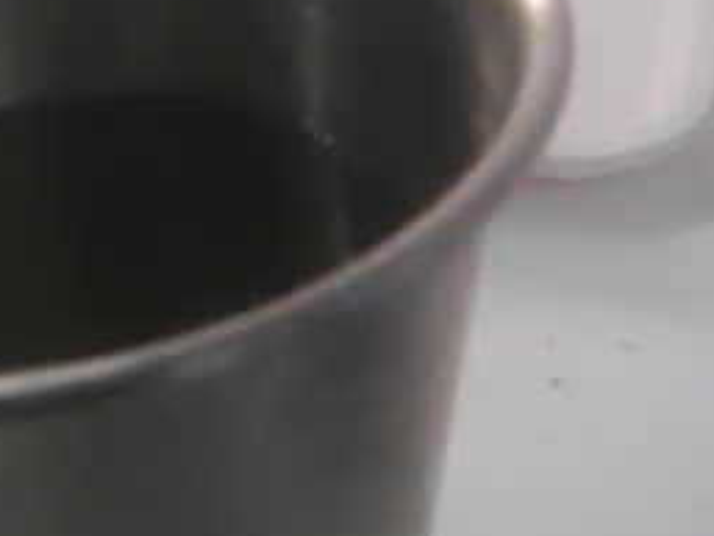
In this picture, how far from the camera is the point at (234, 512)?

0.099 m

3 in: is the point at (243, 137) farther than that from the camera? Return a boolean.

true

